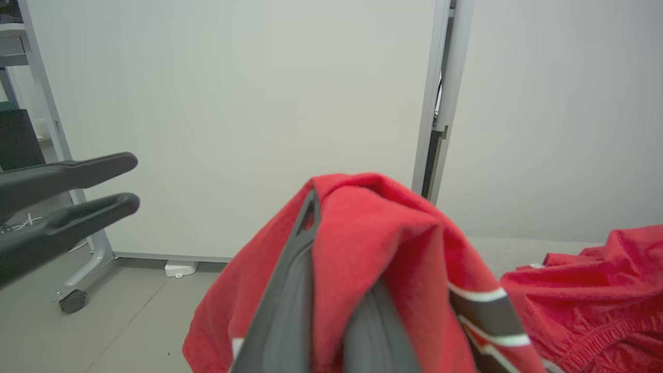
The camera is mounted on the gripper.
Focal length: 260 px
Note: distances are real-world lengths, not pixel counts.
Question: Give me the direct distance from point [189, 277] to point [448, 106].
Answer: That's roughly 92.7 cm.

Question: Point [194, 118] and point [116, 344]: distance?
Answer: Best guess: 60.4 cm.

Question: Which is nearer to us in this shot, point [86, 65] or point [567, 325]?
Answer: point [567, 325]

